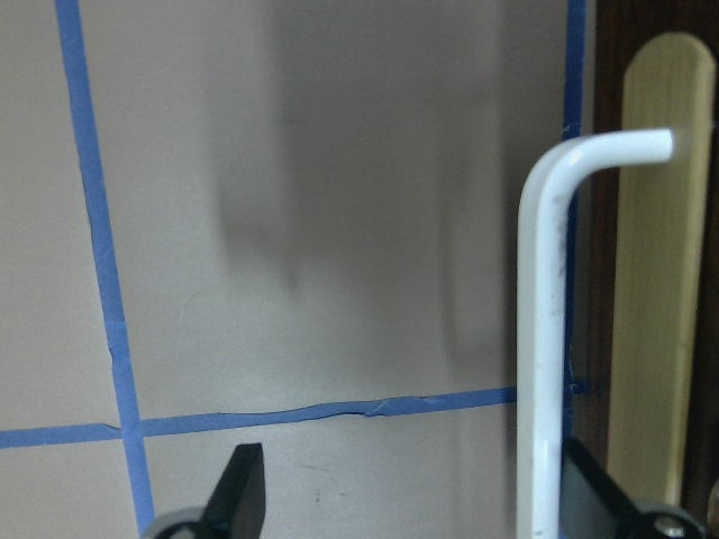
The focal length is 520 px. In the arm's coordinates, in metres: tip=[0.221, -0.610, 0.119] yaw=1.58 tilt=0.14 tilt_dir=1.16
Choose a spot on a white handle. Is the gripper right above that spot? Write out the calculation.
White handle: pixel (570, 162)
Going straight down, the gripper lands at: (356, 337)
Gap right in the picture ≈ 0.056 m
Gap up in the picture ≈ 0.088 m
Picture right, in the arm's axes = (cos(yaw), sin(yaw)) = (cos(1.58), sin(1.58)) = (-0.009, 1.000)
Picture up, in the arm's axes = (-sin(yaw), cos(yaw)) = (-1.000, -0.009)
Move = gap right · picture right + gap up · picture up = 0.056 · (-0.009, 1.000) + 0.088 · (-1.000, -0.009) = (-0.089, 0.055) m
Goal = tip + move = (0.221, -0.610) + (-0.089, 0.055) = (0.132, -0.555) m
Distance to move = √((-0.089)² + 0.055²) = 0.105 m
Lined up (within 0.02 m)? 0.105 ≥ 0.02, so no
